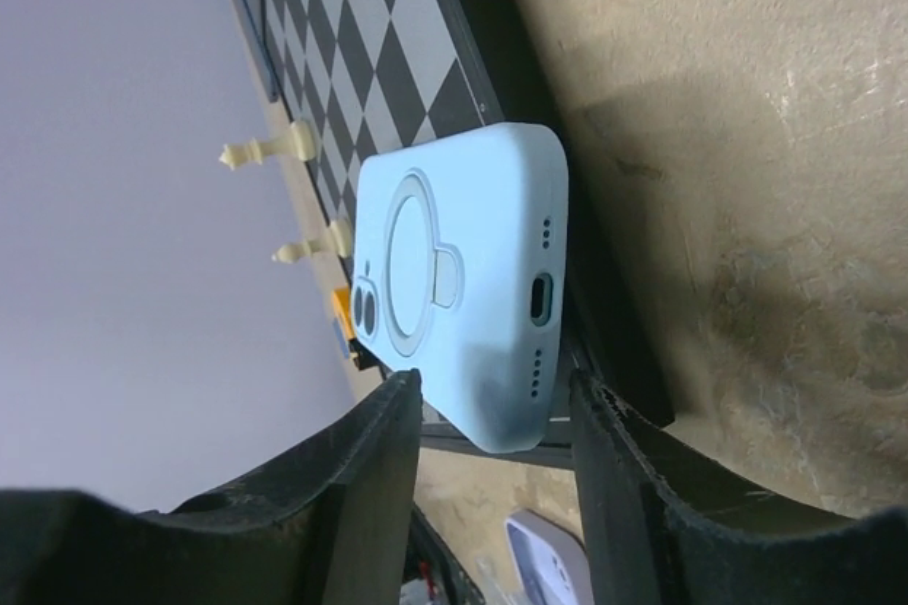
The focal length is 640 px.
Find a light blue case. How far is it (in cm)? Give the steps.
Position in the image: (461, 198)
Opposite edges: (451, 422), (466, 132)
Size in pixels = sqrt((466 - 451)^2 + (422 - 132)^2) = 290 px
Actual size: about 7.1 cm
Depth = focal length * actual size / size in pixels = 640 * 7.1 / 290 = 15.7 cm
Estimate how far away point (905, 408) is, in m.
0.108
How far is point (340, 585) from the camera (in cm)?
7.1
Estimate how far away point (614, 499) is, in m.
0.090
